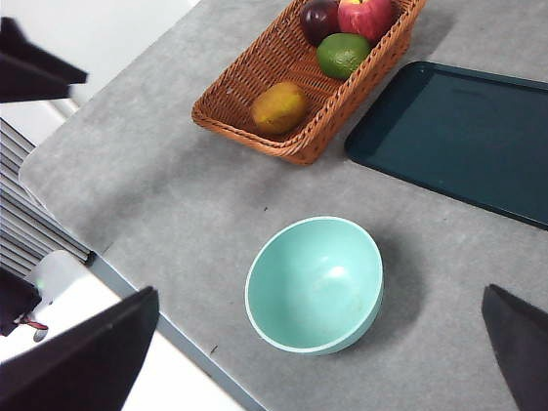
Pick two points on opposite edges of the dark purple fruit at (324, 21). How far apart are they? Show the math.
Actual size: about 5.0 cm
Opposite edges: (301, 22), (337, 21)
Size in pixels = sqrt((337 - 301)^2 + (22 - 21)^2) = 36 px
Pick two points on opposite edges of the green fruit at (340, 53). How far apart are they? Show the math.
Actual size: about 5.8 cm
Opposite edges: (325, 73), (355, 34)
Size in pixels = sqrt((355 - 325)^2 + (73 - 34)^2) = 49 px
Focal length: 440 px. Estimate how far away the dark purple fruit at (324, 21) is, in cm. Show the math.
Depth = focal length * actual size / size in pixels = 440 * 5.0 / 36 = 61.1 cm
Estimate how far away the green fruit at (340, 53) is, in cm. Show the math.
Depth = focal length * actual size / size in pixels = 440 * 5.8 / 49 = 52.1 cm
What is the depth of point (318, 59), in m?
0.56
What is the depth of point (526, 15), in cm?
54.3
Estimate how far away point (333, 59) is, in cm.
53.3
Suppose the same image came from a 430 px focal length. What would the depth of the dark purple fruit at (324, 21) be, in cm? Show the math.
Depth = focal length * actual size / size in pixels = 430 * 5.0 / 36 = 59.7 cm
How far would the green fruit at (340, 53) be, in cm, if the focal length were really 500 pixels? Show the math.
Depth = focal length * actual size / size in pixels = 500 * 5.8 / 49 = 59.2 cm
